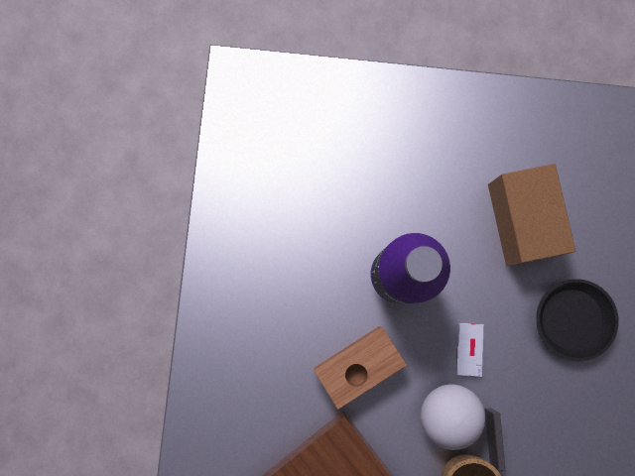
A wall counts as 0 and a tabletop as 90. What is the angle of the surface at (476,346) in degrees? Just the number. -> 90
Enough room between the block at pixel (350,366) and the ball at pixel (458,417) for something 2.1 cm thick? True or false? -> true
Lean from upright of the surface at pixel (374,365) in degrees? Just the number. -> 90
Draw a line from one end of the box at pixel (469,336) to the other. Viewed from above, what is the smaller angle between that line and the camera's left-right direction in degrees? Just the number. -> 87
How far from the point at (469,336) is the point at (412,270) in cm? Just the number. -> 22.1
